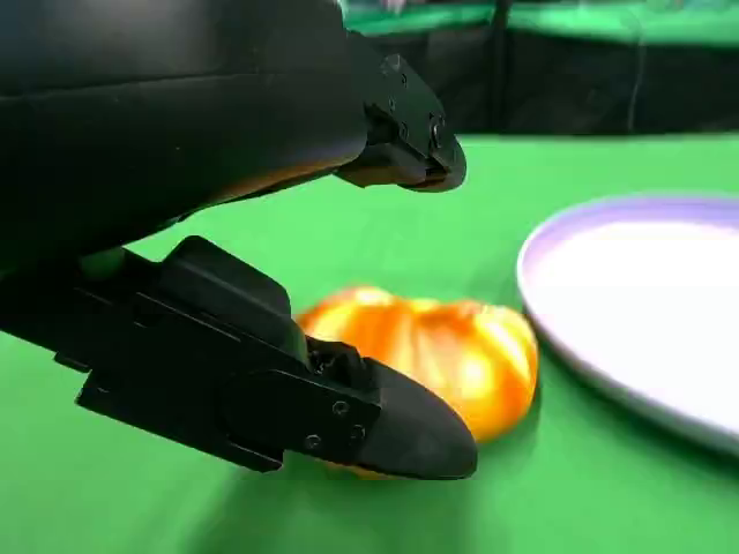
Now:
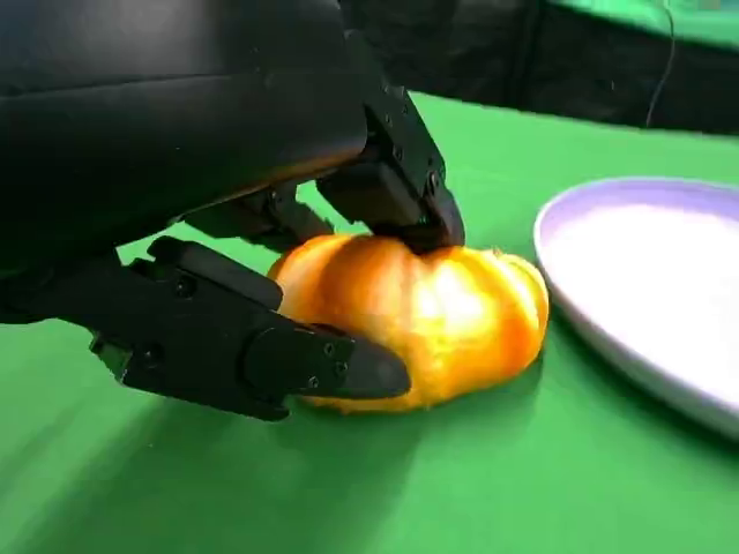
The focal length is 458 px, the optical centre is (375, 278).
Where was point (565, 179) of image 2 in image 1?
[548, 205]
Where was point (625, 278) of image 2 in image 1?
[612, 301]
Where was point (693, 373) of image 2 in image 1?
[683, 389]
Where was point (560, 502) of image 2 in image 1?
[566, 535]
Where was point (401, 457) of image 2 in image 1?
[416, 510]
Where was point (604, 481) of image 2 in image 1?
[606, 510]
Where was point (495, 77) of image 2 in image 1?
[476, 103]
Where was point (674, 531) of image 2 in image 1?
[676, 551]
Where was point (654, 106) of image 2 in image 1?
[633, 110]
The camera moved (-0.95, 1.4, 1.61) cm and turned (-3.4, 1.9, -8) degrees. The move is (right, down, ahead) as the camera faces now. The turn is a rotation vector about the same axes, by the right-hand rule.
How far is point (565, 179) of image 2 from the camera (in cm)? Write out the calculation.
Match in image 1: (548, 205)
Lens distortion: small
Corrected for the turn = (548, 205) rotated by (3.4, -1.9, 8) degrees = (543, 202)
Shift in y = 202 − 179 = 23 px
Pixels from centre = 202 − 278 = -76 px
Depth = (focal length × move down − pixels from centre × move ahead) ÷ shift = (458 × 1.4 − (-76) × 1.61) ÷ 23 = (641.2 − (-122.36)) ÷ 23 = 763.56 ÷ 23 = 33.2 cm
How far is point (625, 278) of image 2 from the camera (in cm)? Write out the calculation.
Match in image 1: (612, 301)
Lens distortion: small
Corrected for the turn = (612, 301) rotated by (3.4, -1.9, 8) degrees = (589, 305)
Shift in x = 589 − 625 = -36 px
Pixels from centre = 589 − 375 = 214 px
Depth = (focal length × move right − pixels from centre × move ahead) ÷ shift = (458 × (-0.95) − 214 × 1.61) ÷ (-36) = (-435.1 − 344.54) ÷ (-36) = -779.64 ÷ (-36) = 21.7 cm
